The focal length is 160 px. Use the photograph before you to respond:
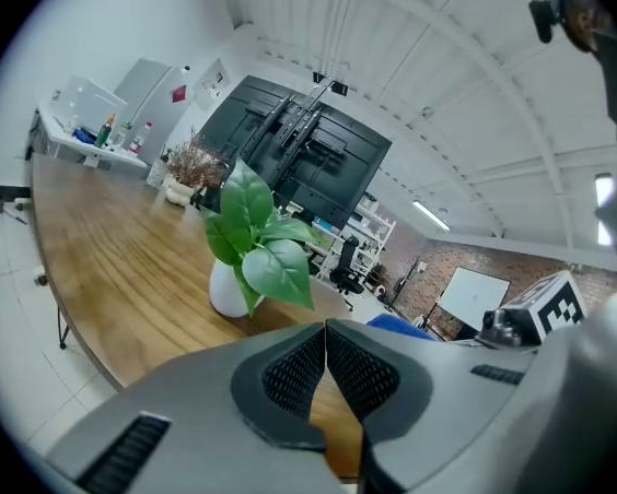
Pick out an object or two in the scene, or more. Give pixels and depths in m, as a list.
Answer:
- white flower pot (229, 291): 0.215 m

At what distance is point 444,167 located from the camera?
2.010 meters

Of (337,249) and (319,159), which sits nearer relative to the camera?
(319,159)

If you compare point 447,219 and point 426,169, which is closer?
point 426,169

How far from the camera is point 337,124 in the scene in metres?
0.877

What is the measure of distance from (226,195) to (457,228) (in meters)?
5.220

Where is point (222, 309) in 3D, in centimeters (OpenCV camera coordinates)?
(-12.7, 9.2, 22.4)

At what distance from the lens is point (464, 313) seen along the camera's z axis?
2115mm

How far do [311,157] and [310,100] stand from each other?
14.50 inches

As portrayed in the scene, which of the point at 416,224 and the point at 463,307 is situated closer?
the point at 463,307

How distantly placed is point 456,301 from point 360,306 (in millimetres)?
1934

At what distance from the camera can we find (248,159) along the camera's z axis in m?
0.807

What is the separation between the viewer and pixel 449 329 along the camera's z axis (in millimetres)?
2399

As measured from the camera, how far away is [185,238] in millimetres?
370

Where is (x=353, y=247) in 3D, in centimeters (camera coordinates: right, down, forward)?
(74.9, 1.1, 266.3)

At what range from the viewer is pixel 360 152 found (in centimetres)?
89.1

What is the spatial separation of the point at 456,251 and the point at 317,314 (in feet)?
15.551

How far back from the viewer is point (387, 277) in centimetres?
422.3
